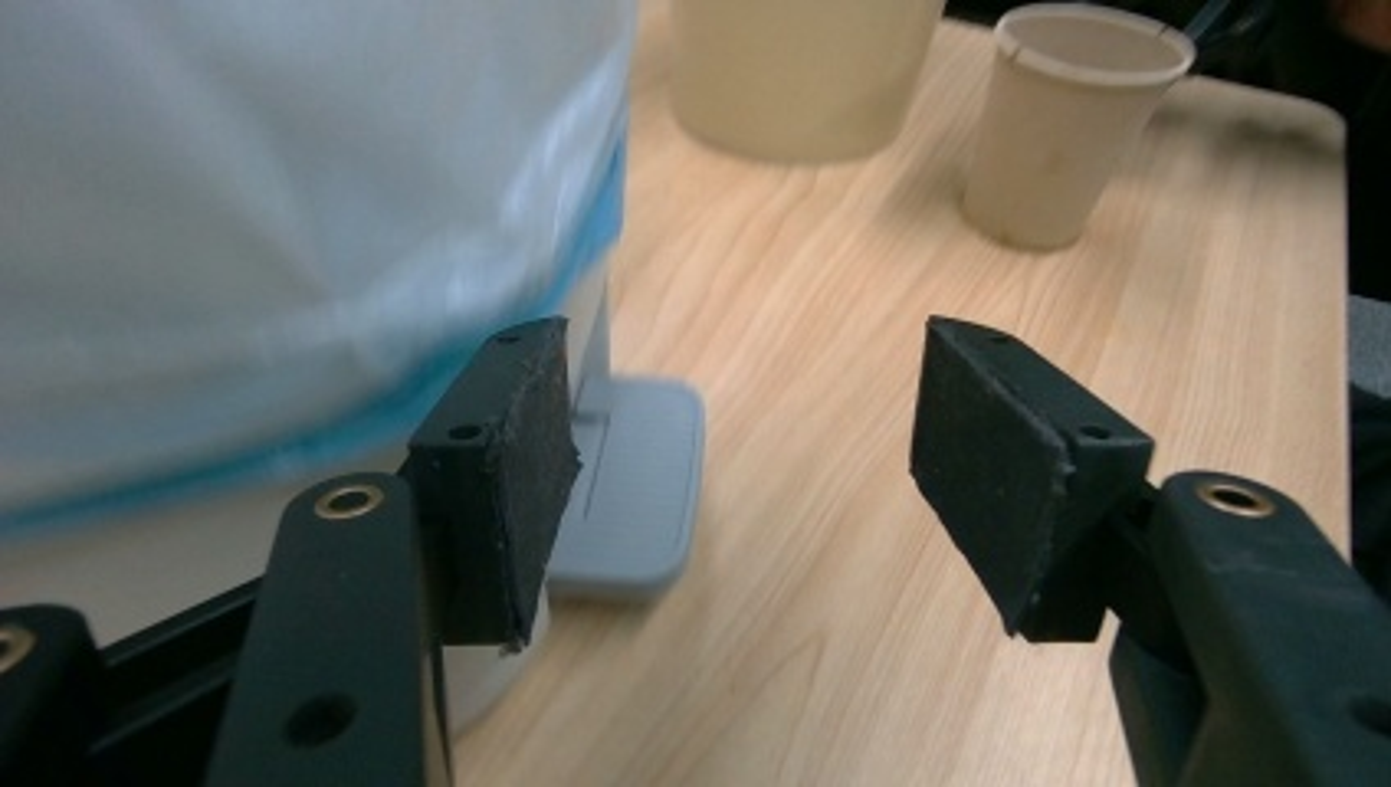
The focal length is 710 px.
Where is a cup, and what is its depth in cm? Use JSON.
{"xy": [795, 70], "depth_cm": 33.3}
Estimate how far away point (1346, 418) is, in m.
0.256
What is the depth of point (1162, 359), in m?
0.275
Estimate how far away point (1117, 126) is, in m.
0.276
